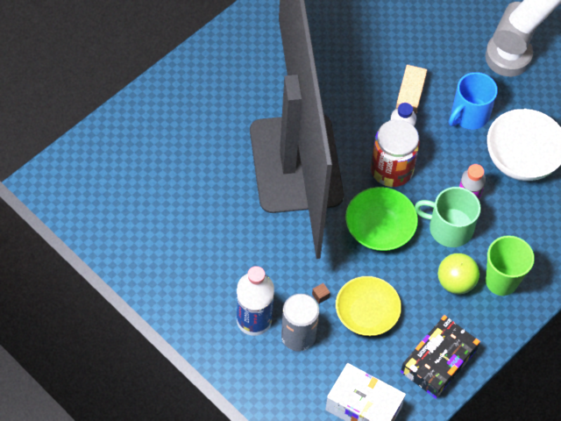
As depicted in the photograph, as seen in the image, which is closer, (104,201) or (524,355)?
(104,201)

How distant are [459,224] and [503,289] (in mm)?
177

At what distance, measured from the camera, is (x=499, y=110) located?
313.8 centimetres

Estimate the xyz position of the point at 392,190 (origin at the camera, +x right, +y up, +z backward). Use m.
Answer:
(0.222, 0.039, -2.987)

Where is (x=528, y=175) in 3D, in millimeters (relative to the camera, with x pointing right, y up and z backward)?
(491, 69, -2987)

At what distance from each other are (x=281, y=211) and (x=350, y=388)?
424 millimetres

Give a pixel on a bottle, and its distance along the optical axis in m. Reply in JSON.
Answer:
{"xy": [254, 302], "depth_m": 2.749}

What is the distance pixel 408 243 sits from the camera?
2.98m

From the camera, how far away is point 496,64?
315.8 cm

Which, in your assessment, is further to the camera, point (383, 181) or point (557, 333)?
point (557, 333)

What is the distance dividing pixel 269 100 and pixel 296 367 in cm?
60.2

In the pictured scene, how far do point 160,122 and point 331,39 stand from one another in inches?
16.38

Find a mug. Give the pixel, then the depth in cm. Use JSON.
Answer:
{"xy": [452, 216], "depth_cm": 300.7}

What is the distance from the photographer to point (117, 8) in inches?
157.96

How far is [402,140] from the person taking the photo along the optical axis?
2.94 m

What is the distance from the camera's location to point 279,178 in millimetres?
3029

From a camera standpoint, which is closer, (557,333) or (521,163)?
(521,163)

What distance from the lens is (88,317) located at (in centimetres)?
273.7

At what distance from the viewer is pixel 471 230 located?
293.9cm
